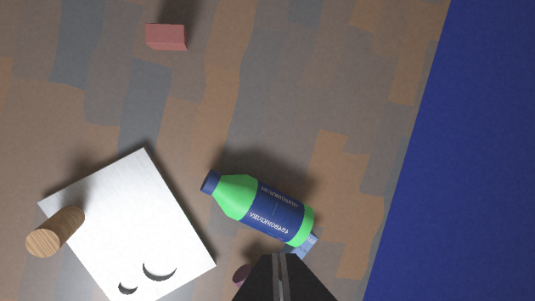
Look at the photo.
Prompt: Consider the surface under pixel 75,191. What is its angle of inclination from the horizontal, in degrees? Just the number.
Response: 0

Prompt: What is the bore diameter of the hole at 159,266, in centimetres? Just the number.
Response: 4

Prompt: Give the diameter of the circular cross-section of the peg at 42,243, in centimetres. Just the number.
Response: 3

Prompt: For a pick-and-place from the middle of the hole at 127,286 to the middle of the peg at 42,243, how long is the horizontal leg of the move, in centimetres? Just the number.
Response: 11

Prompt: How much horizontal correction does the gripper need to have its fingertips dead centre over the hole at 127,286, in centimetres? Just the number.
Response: 23

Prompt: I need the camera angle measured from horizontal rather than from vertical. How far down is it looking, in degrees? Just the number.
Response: 74

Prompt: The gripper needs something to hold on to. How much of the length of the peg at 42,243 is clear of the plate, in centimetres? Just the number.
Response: 6

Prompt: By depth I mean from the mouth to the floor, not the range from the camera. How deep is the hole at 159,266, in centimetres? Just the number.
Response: 1

